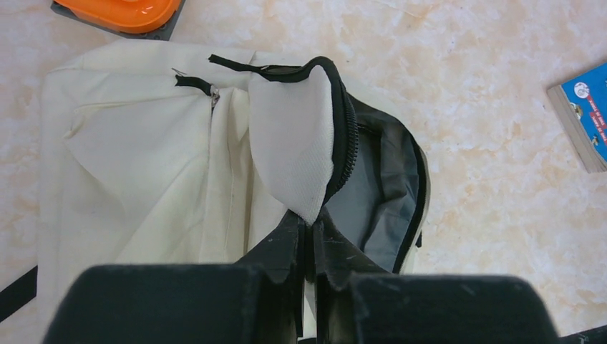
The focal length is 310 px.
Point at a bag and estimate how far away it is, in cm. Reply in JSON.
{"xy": [197, 143], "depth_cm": 26.1}
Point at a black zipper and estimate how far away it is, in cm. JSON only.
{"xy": [342, 168], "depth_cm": 12.2}
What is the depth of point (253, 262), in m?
0.079
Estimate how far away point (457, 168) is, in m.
0.403
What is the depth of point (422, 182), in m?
0.315
